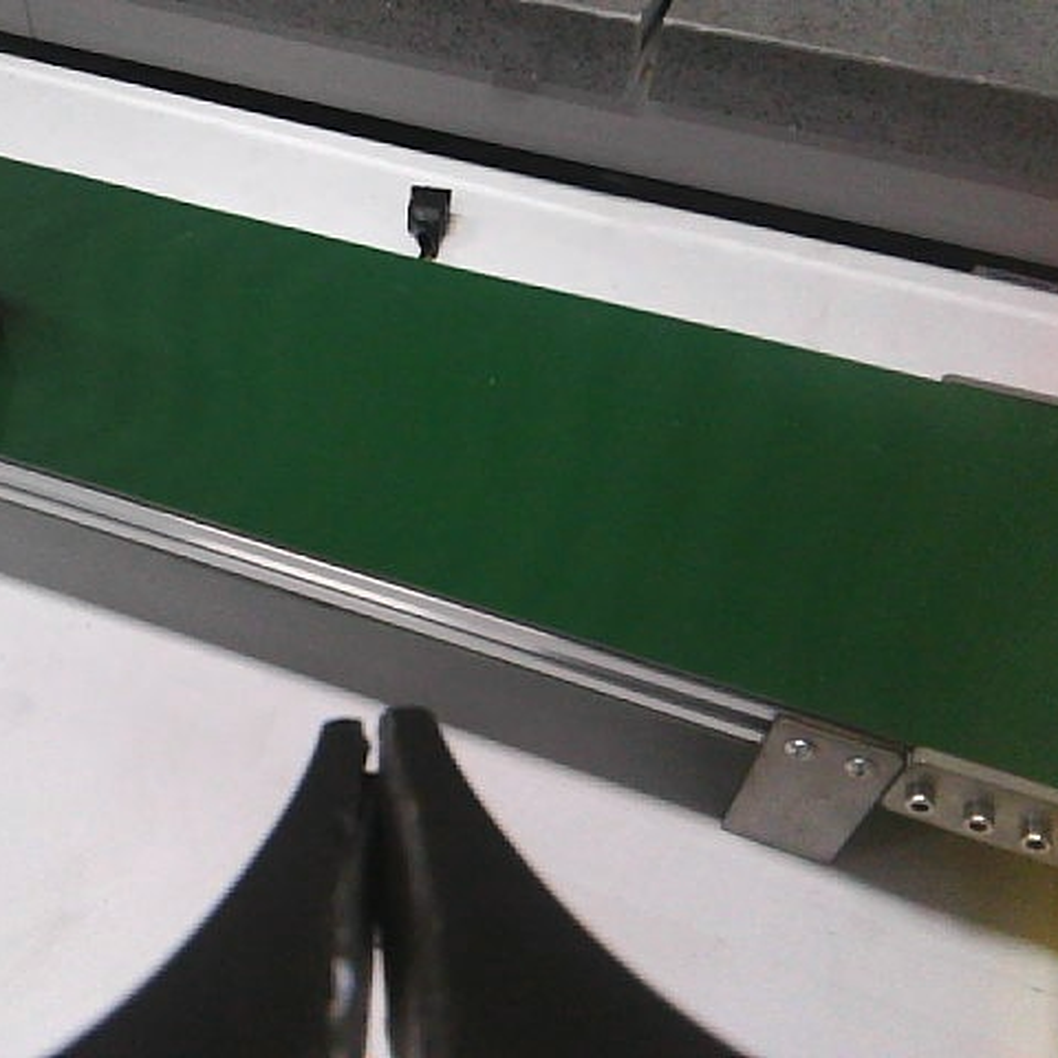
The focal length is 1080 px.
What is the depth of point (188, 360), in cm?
38.0
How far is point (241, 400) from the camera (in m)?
0.368
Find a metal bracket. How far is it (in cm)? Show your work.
Pixel: (816, 776)
Edges: (757, 759), (864, 814)
Size in pixels = sqrt((864 - 757)**2 + (814 - 759)**2) = 120 px
True size ~ 3.3 cm
Distance from the camera = focal length * true size / size in pixels = 1080 * 3.3 / 120 = 29.7 cm
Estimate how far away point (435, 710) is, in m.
0.362
